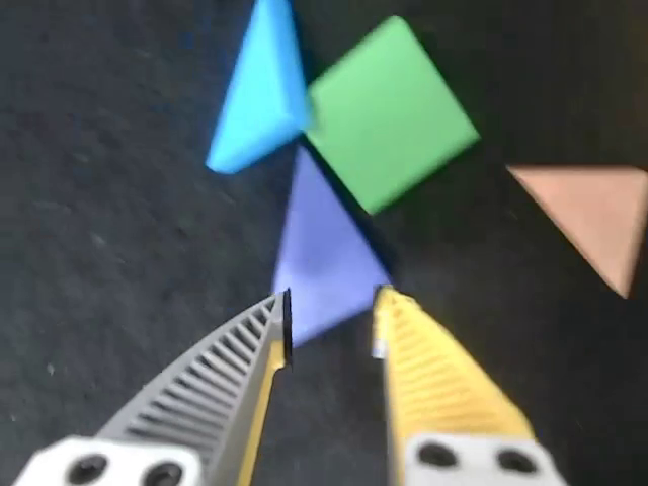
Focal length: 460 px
The point at (236, 347) and the purple triangle at (324, 253) differ in depth, and the closer of them is the point at (236, 347).
In the comparison between the point at (540, 412) and the point at (129, 124), the closer to the camera is the point at (129, 124).
distance from the blue triangle at (258, 92) to the point at (129, 124) is roughly 0.044 meters
